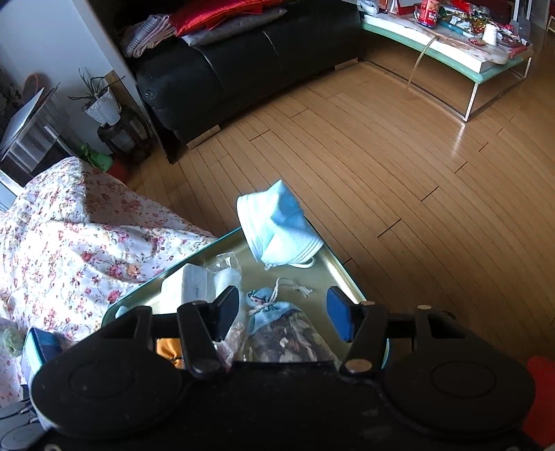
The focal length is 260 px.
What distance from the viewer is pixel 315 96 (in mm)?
1030

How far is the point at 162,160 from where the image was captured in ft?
3.419

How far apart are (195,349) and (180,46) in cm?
114.3

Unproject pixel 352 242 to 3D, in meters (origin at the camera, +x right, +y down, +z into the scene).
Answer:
(0.189, 0.038, 0.694)

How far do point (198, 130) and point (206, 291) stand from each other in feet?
2.944

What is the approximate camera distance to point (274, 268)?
0.277 meters

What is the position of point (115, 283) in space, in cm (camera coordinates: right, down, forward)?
(-26.5, 8.6, 33.9)

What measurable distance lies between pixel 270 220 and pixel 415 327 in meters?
0.175

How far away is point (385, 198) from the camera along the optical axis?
0.734 metres

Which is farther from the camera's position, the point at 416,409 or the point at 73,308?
the point at 73,308

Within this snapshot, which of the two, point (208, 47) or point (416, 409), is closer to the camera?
point (416, 409)

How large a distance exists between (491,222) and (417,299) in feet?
1.209

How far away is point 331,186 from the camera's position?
79.2 centimetres

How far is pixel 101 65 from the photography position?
0.748 meters

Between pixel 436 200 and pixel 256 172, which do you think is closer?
pixel 436 200

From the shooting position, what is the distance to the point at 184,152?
1.028 m

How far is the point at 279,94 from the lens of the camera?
1.082 metres

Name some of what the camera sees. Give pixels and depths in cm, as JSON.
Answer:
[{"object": "tray", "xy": [333, 274], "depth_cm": 27.3}, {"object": "light blue face mask", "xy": [278, 226], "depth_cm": 23.2}, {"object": "blue-topped sachet", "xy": [278, 323], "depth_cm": 22.2}, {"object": "cluttered low table", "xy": [451, 45], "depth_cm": 62.3}, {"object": "black sofa", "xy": [243, 62], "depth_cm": 81.6}]
